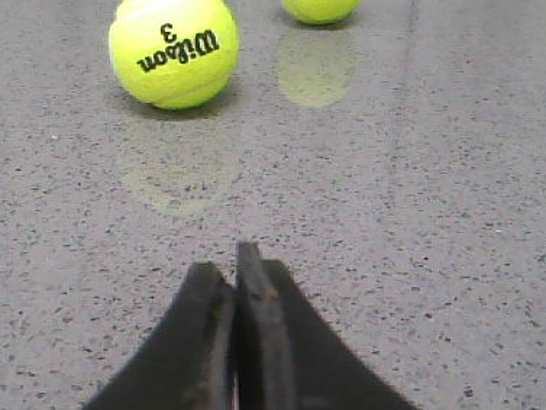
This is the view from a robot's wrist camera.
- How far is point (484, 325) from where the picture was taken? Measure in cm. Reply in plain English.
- Measured from the camera, point (484, 325) is 23.9 cm away.
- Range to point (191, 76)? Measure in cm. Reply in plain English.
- Seen from the camera, point (191, 76) lies at a depth of 35.7 cm.
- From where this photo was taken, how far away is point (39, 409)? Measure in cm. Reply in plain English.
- The distance from the camera to point (39, 409) is 20.2 cm.
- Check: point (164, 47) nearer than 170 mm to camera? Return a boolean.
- False
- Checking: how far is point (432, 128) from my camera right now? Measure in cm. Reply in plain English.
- Along the camera's viewing axis, point (432, 128) is 37.1 cm out.
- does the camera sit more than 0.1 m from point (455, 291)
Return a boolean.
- True
